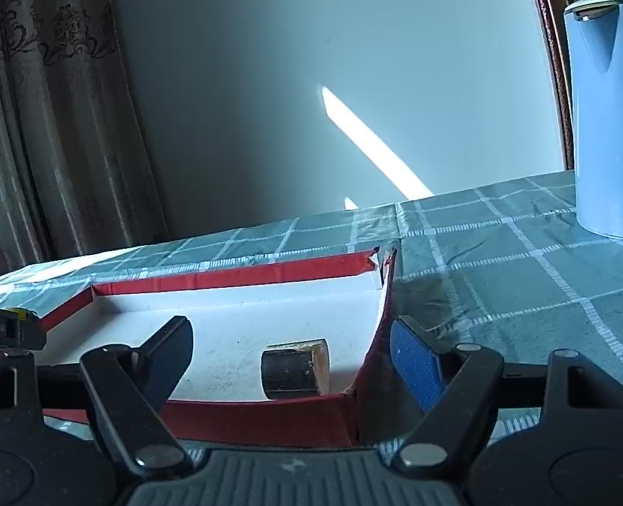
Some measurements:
Relative to the camera, the eggplant chunk at <296, 368> sits at a depth of 24.1 centimetres.
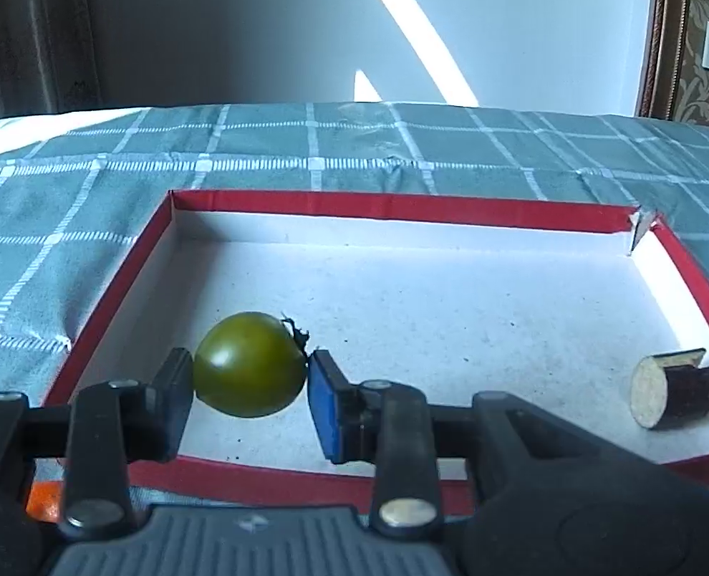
Relative to the camera, the red-rimmed tray at <411, 303> sits at a depth of 28.9 centimetres.
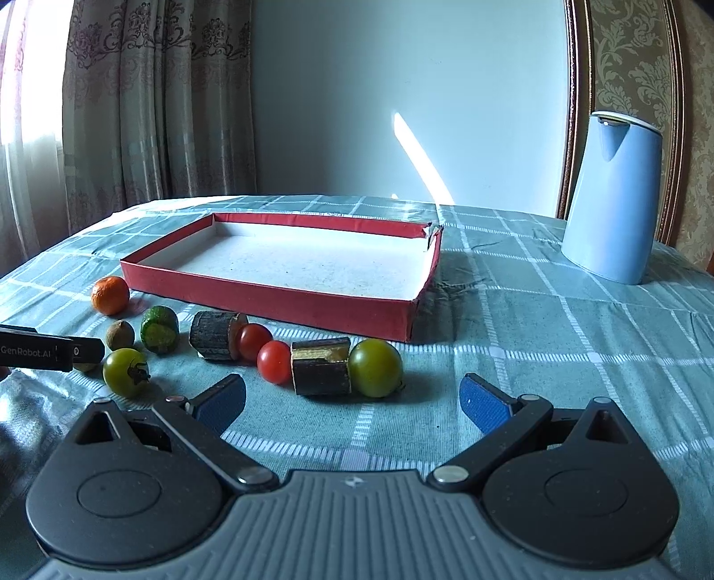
Relative to the camera, the orange tangerine at <110, 296> sits at a depth of 26.3 centimetres.
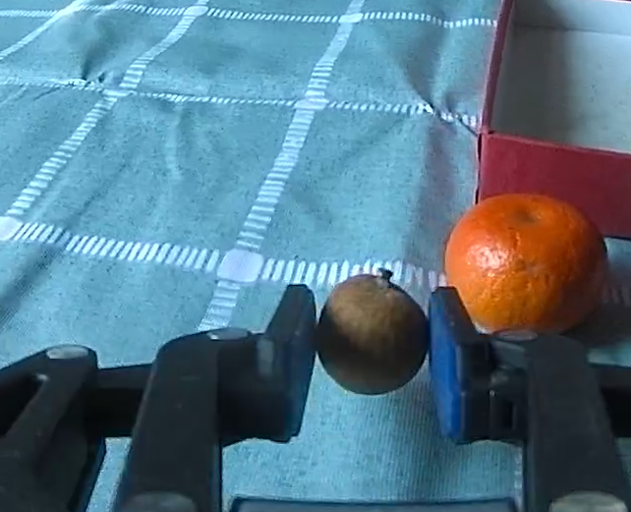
Relative to the camera, the orange at <525, 261> sits at a depth of 18.3 centimetres.
